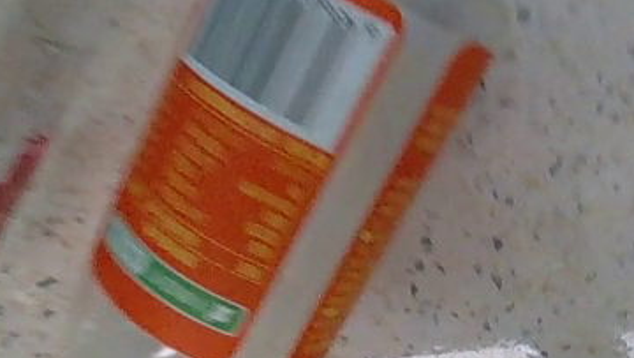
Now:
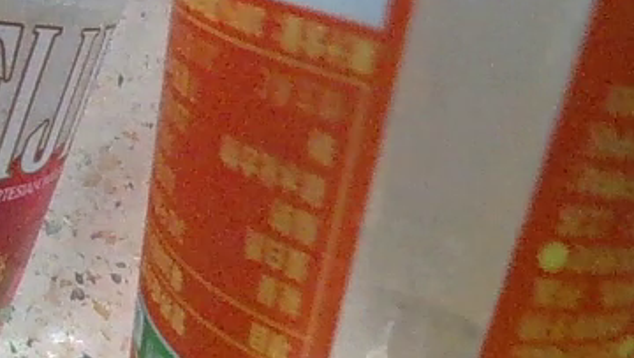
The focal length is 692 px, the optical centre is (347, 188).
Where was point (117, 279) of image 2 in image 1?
[79, 221]
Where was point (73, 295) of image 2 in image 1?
[44, 233]
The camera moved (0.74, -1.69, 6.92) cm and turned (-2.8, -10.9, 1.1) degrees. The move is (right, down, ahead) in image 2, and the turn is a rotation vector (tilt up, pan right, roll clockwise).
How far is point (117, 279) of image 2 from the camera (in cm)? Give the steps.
In image 1: (79, 221)
Lens distortion: small
Corrected for the turn = (79, 221) rotated by (2.8, 10.9, -1.1) degrees = (222, 190)
Shift in x = 222 - 117 = 105 px
Pixels from centre = 222 - 347 = -125 px
Depth = (focal length × move right - pixels from centre × move ahead) / shift = (692 × 0.74 - (-125) × 6.92) / 105 = (512.08 - (-865)) / 105 = 1377.08 / 105 = 13.1 cm
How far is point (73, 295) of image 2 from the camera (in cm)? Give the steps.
In image 1: (44, 233)
Lens distortion: small
Corrected for the turn = (44, 233) rotated by (2.8, 10.9, -1.1) degrees = (191, 202)
Shift in x = 191 - 73 = 118 px
Pixels from centre = 191 - 347 = -156 px
Depth = (focal length × move right - pixels from centre × move ahead) / shift = (692 × 0.74 - (-156) × 6.92) / 118 = (512.08 - (-1079.52)) / 118 = 1591.6 / 118 = 13.5 cm
